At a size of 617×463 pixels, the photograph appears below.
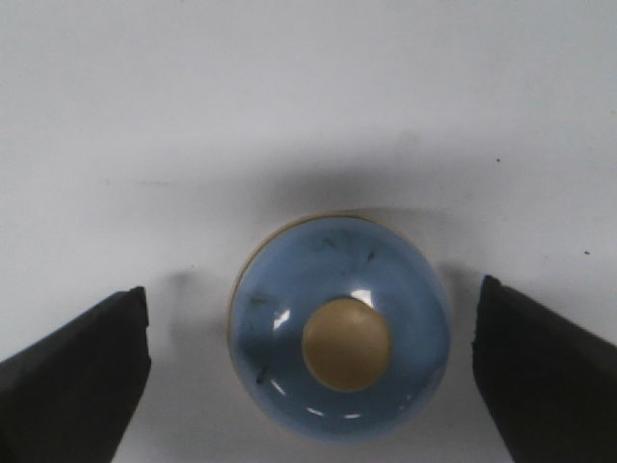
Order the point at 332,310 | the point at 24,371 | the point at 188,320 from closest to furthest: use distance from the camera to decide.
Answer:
1. the point at 24,371
2. the point at 332,310
3. the point at 188,320

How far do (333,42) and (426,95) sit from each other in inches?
1.33

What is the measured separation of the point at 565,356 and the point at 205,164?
10.7 centimetres

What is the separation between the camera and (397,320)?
0.349ft

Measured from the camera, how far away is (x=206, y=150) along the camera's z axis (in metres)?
0.15

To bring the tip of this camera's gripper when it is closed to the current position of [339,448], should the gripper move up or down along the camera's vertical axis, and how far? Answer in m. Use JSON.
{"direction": "down", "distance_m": 0.037}

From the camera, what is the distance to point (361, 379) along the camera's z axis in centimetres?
10.2

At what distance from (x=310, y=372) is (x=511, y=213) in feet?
0.27

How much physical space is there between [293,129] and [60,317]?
90mm

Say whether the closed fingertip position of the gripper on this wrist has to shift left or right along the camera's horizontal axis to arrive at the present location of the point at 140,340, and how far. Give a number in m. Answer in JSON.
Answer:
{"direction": "left", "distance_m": 0.038}

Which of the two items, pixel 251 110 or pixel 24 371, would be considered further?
pixel 251 110

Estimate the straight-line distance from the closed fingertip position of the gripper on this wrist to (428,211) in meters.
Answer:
0.06

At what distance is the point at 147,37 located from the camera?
14.9 cm

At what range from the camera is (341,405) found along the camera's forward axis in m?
0.11

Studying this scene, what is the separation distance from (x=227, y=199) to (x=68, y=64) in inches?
2.52

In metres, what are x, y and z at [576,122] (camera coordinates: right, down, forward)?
(0.083, -0.028, 0.150)

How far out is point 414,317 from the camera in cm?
10.8

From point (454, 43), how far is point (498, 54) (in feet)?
0.05

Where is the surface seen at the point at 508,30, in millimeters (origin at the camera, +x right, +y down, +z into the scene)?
(63, -57, 151)

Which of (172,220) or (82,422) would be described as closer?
(82,422)

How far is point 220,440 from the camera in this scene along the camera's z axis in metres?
0.14

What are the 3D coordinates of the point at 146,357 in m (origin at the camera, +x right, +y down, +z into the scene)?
(-0.039, 0.034, 0.114)

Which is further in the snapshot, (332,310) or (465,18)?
(465,18)

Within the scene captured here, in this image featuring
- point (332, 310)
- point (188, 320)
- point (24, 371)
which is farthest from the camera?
point (188, 320)

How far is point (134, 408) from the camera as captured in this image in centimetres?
10.8

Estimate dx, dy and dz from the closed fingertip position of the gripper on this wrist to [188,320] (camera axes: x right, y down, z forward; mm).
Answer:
(-36, 0, 28)

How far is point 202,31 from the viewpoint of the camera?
5.88 inches
